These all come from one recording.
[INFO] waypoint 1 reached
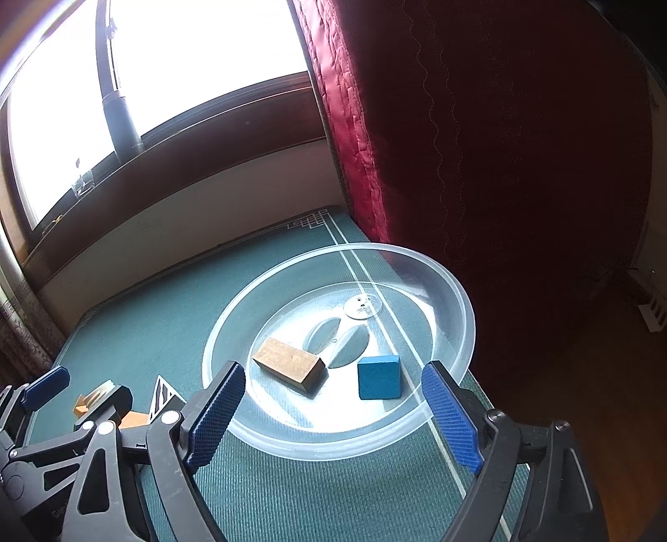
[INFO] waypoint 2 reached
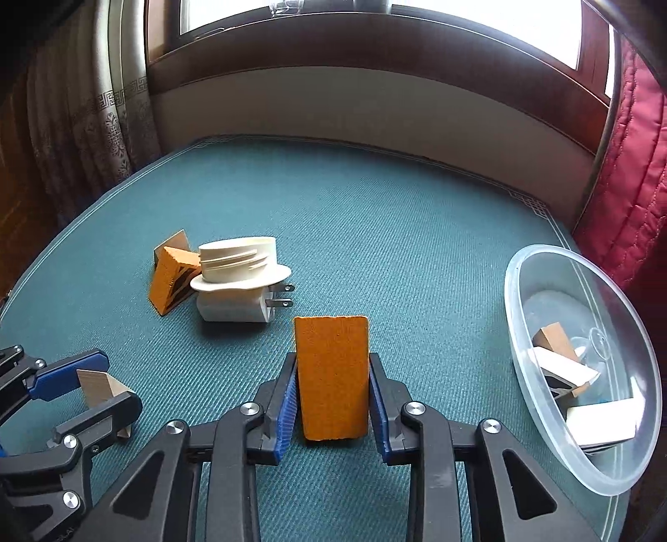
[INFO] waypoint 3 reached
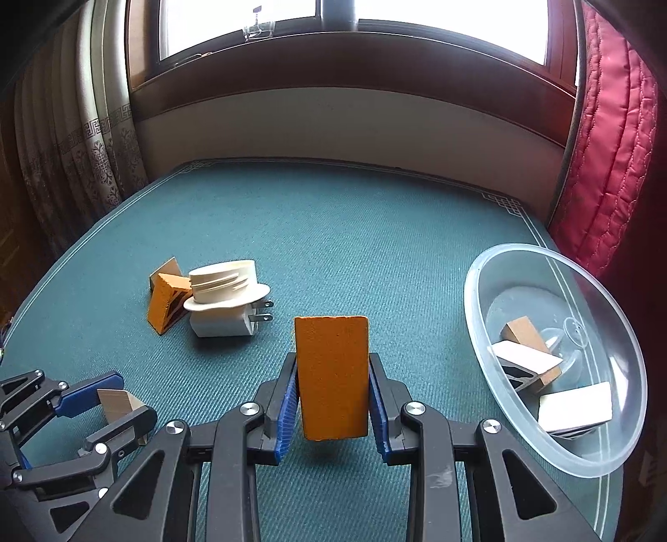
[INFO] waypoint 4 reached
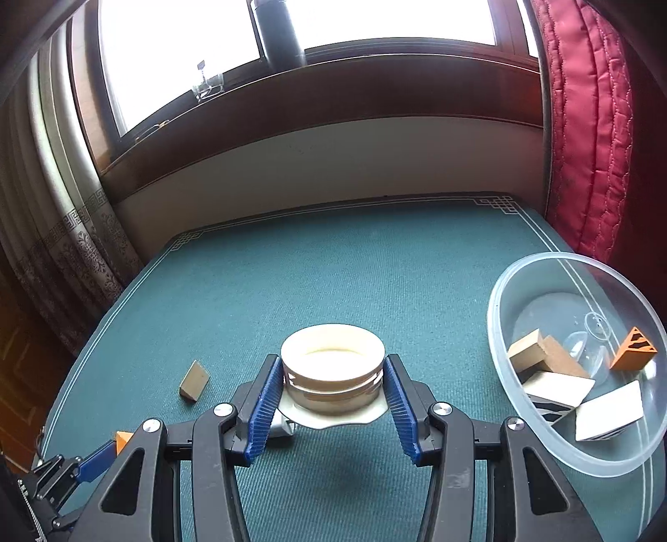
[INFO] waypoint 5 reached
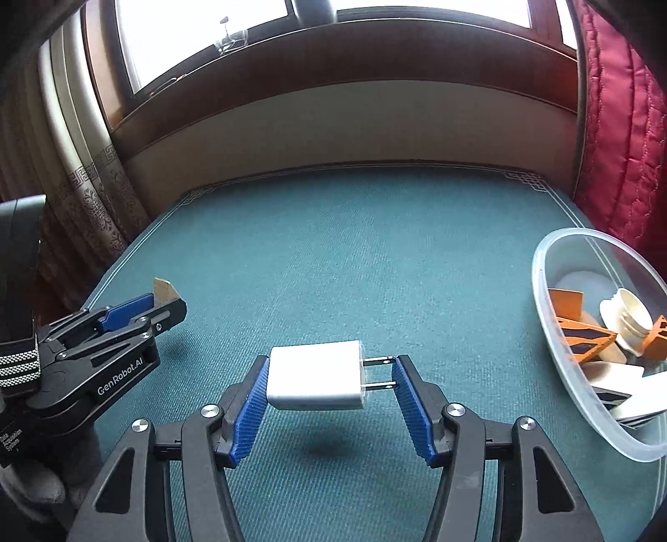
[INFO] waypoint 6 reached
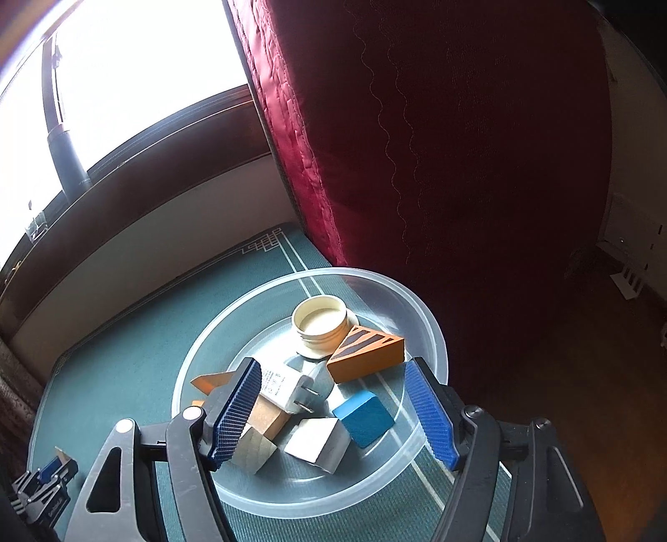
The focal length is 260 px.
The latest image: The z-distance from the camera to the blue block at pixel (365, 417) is 156 millimetres.
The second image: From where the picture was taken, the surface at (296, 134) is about 446 millimetres away.
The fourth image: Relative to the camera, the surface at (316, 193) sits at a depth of 464 millimetres.
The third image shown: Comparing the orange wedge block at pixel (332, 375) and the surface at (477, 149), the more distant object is the surface at (477, 149).
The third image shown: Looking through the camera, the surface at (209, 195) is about 352 millimetres away.
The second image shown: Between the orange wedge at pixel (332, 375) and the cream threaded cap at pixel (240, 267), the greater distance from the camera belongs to the cream threaded cap.
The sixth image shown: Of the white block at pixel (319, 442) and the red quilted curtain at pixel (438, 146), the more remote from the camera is the red quilted curtain.
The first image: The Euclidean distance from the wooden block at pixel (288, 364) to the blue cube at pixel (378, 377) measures 73 millimetres.
